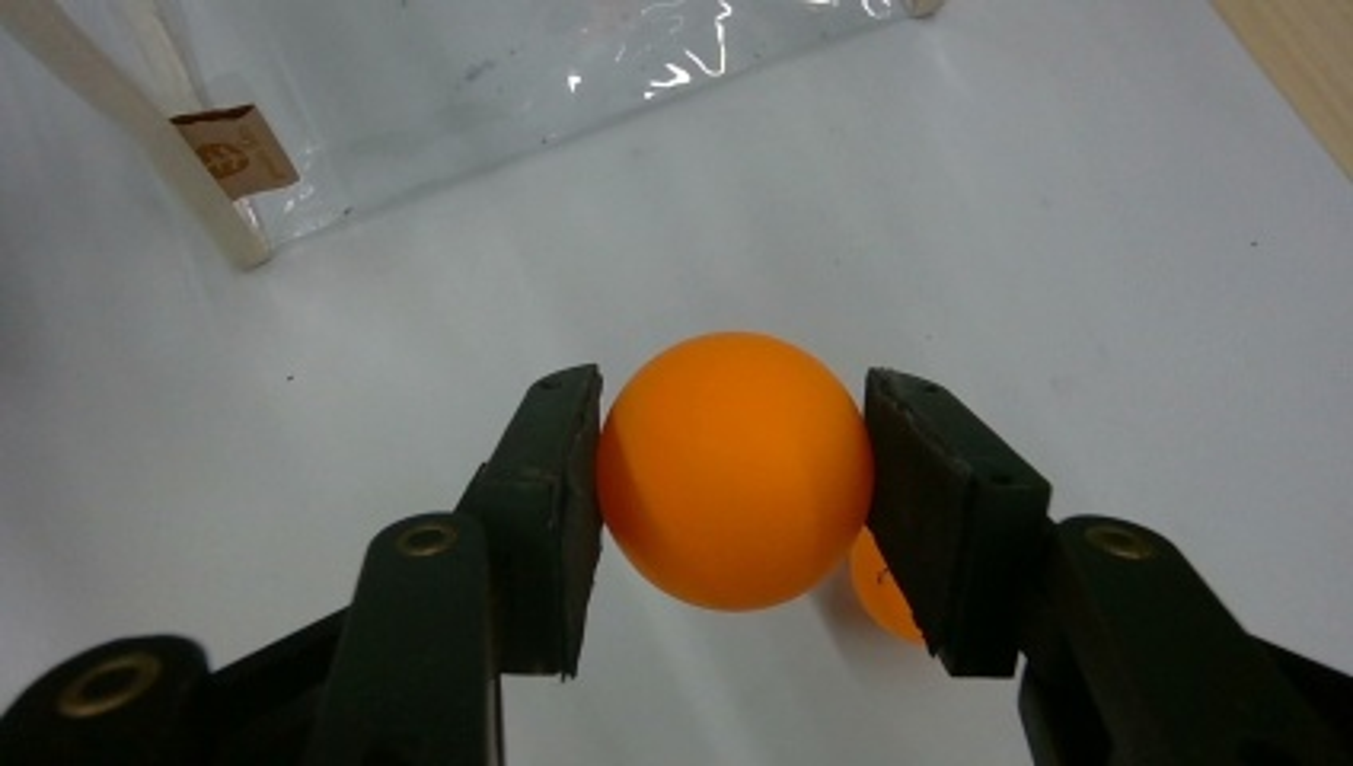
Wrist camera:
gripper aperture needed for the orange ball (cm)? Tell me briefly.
The orange ball is approximately 3.3 centimetres in width.
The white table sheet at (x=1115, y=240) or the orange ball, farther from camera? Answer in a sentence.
Of the pair the white table sheet and the orange ball, the one farther out is the white table sheet.
